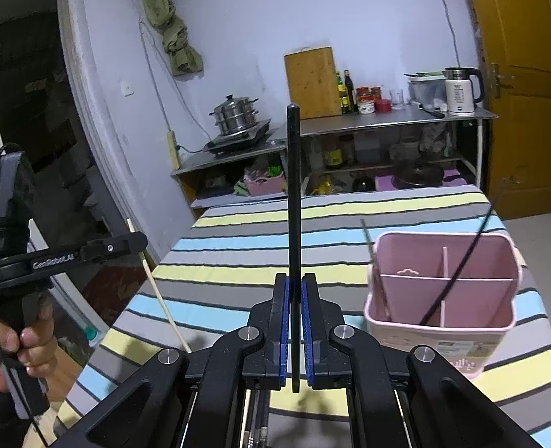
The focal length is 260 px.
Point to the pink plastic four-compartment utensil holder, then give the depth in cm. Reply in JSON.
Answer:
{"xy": [441, 283], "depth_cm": 19.9}

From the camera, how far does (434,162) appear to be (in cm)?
127.3

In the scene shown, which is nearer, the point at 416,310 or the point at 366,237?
the point at 416,310

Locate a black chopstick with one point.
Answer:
[292,195]

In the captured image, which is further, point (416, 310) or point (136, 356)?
point (136, 356)

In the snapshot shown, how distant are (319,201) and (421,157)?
1080 millimetres

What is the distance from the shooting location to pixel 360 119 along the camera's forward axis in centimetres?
121.2

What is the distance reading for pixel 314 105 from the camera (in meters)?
1.463

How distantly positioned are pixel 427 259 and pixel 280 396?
0.235m

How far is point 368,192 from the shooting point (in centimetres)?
60.6

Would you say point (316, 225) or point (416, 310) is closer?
point (416, 310)

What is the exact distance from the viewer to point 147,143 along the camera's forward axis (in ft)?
4.274

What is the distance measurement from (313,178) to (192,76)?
3.778 ft

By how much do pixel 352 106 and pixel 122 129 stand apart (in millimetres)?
1332

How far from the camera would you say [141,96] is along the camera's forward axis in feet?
4.029

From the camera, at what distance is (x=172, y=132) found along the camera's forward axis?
1.419m

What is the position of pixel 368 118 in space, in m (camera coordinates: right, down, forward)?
(0.484, -0.558, 1.222)

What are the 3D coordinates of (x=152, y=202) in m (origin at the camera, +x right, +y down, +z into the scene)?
(-0.714, -0.121, 1.383)

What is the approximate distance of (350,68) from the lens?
52.14 inches

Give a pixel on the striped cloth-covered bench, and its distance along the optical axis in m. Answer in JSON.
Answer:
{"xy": [420, 203], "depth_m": 0.504}
